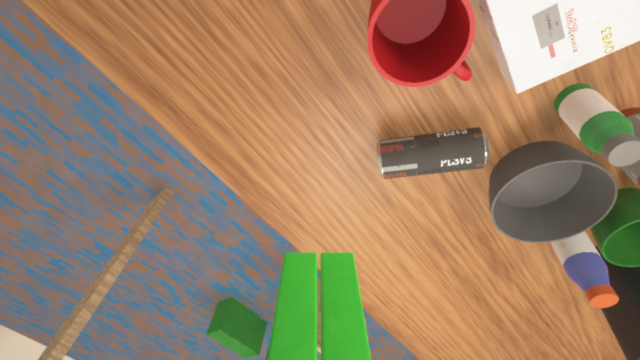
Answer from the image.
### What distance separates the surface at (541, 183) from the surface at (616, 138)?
173 millimeters.

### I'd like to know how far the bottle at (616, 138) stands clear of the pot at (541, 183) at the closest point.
25 millimeters.

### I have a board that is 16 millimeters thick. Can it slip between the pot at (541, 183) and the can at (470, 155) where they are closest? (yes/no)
Yes.

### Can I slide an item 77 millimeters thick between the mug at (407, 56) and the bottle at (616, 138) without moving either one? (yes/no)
Yes.

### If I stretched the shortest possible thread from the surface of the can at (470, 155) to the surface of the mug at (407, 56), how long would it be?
92 millimeters.

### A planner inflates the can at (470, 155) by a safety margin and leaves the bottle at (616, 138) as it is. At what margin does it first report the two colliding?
84 millimeters.

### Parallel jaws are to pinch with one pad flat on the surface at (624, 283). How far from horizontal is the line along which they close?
2 deg.

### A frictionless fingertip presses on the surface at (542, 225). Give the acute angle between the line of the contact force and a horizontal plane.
11 deg.

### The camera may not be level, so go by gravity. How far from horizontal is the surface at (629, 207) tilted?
84 deg.

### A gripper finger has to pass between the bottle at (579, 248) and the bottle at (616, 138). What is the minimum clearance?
158 millimeters.

